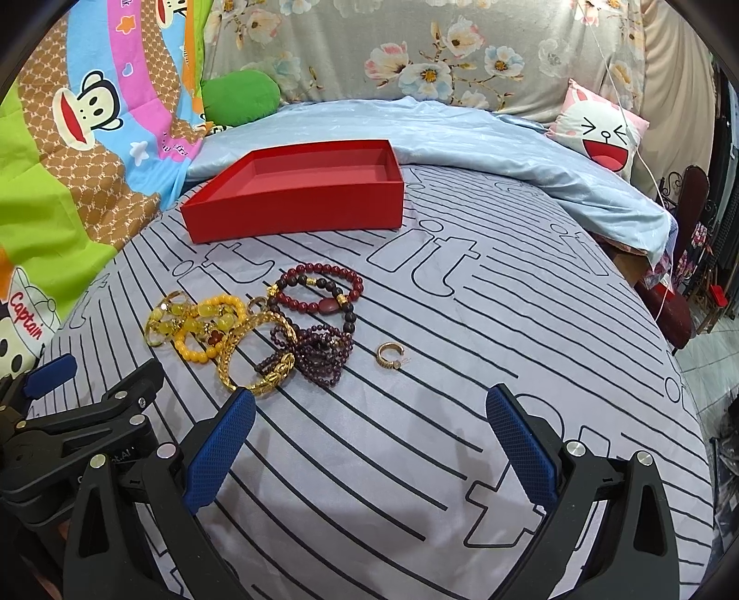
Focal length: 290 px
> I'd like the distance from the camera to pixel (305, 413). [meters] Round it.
Roughly 0.15 meters.
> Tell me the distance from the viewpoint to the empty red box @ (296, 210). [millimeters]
Roughly 261 millimeters.
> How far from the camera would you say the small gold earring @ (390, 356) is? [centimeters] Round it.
Roughly 18 centimeters.
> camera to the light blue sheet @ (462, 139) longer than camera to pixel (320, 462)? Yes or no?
Yes.
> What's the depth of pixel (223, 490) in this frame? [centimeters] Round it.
Roughly 11 centimeters.
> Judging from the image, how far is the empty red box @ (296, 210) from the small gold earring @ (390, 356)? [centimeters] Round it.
Roughly 17 centimeters.
